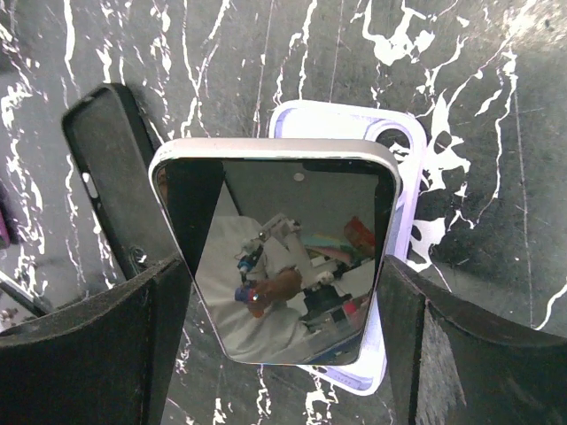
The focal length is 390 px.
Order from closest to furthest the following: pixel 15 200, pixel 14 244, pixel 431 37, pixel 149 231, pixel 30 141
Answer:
pixel 431 37 → pixel 149 231 → pixel 30 141 → pixel 15 200 → pixel 14 244

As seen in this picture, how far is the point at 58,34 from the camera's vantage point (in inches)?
10.84

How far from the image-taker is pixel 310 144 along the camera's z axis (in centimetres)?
10.0

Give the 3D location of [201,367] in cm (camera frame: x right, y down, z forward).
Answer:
(-6.4, 12.1, 30.2)

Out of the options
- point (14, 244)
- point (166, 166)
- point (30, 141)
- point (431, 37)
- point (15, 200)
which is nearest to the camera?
point (166, 166)

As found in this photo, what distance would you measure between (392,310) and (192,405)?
0.887 ft

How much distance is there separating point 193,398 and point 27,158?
10.04 inches

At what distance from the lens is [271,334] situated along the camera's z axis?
0.177 m

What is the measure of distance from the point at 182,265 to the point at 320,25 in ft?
0.397

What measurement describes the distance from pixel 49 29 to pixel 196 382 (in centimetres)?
28.6

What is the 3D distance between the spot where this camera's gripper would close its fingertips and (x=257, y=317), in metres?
0.032

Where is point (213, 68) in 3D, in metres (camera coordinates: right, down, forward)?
(-0.038, -0.078, 0.211)

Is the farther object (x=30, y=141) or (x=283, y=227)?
(x=30, y=141)

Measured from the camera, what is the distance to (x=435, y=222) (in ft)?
0.557

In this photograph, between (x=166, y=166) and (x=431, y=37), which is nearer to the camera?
(x=166, y=166)

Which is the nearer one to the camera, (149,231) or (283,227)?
(283,227)

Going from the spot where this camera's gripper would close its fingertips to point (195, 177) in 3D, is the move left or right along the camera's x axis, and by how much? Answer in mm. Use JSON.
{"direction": "left", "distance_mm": 24}

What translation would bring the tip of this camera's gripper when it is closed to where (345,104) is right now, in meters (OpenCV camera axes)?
(0.029, -0.069, 0.028)

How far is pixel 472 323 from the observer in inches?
3.00

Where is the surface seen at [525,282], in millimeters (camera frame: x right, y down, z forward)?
(103, 30, 156)

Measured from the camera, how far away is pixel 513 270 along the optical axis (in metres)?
0.158

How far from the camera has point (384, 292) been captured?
13.1cm

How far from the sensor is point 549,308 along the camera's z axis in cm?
15.4

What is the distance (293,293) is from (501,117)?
0.106 m

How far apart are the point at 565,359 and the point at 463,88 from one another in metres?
0.130

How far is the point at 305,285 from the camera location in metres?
0.144

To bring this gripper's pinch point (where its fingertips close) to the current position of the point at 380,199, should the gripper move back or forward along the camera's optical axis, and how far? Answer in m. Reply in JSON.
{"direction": "back", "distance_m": 0.042}
